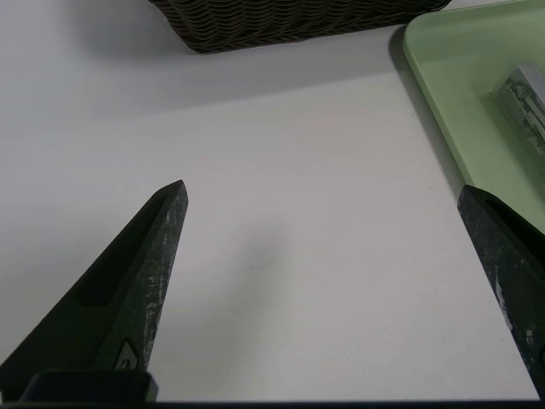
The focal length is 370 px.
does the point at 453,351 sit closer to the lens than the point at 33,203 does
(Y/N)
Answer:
Y
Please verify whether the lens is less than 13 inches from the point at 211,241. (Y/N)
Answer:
Y
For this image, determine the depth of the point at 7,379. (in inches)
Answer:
2.4
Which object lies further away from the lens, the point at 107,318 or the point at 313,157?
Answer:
point at 313,157
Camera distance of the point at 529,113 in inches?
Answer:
9.9
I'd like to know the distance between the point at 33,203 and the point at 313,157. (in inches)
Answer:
7.5
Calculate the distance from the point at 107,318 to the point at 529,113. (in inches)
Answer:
11.6
